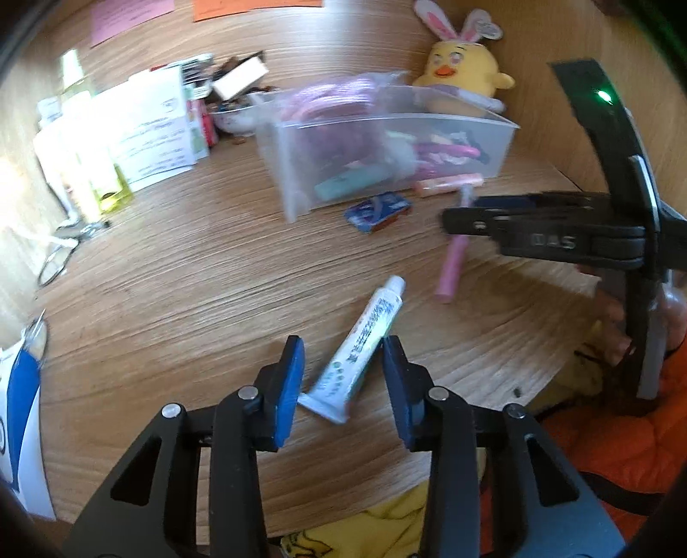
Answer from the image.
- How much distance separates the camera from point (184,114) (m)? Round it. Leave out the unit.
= 0.21
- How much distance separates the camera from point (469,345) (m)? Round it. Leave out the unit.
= 0.13
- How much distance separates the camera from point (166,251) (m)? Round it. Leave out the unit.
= 0.18
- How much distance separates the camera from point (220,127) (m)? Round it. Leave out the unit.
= 0.30
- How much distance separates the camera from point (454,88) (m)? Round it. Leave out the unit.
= 0.32
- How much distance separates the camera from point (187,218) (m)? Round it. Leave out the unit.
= 0.20
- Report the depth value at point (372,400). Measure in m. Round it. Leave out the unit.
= 0.11
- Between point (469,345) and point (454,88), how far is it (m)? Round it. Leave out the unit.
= 0.40
